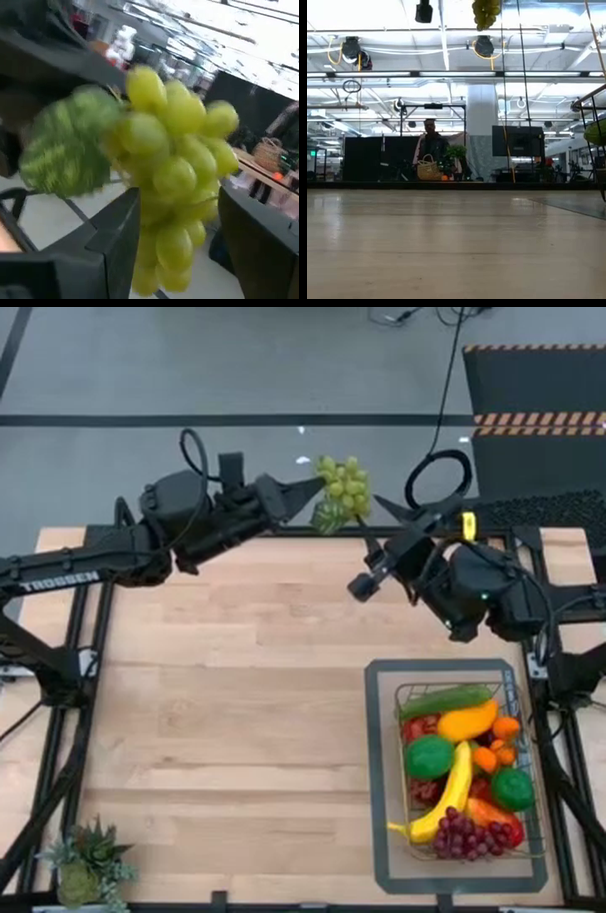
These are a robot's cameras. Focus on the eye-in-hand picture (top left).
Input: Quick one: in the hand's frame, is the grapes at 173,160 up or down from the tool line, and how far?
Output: Up by 0.014 m
